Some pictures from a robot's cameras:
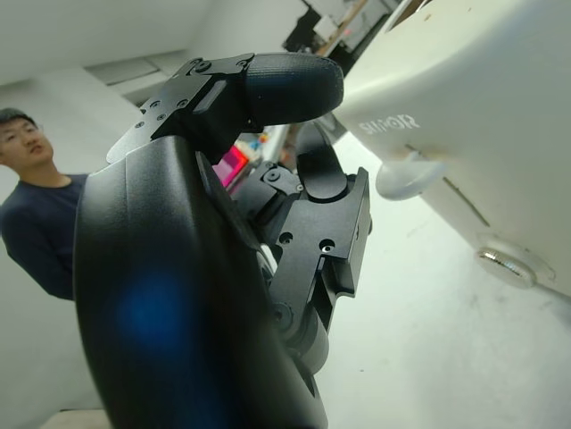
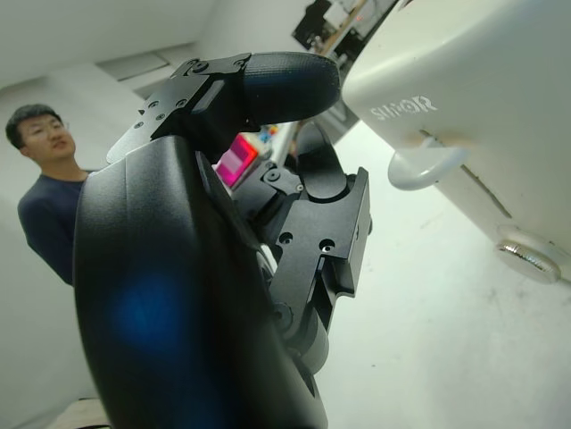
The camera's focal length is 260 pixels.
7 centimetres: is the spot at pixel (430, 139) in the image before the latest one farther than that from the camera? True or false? true
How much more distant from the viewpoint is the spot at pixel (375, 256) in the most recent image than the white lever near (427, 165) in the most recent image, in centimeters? Around 20.5 centimetres deeper.
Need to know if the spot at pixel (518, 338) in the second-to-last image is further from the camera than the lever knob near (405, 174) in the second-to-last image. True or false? true
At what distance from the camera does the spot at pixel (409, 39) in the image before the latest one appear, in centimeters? About 10.8 centimetres from the camera.
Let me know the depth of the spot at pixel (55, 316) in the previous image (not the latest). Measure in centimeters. Somewhere near 159.0 centimetres.
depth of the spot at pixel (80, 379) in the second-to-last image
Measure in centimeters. About 153.4 centimetres.
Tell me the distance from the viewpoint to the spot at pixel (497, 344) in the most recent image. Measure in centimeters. It's roughly 16.6 centimetres from the lens.
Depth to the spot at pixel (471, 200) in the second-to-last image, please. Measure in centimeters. The camera is 12.8 centimetres from the spot at pixel (471, 200) in the second-to-last image.
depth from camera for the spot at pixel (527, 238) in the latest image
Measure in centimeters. Depth: 12.9 centimetres.
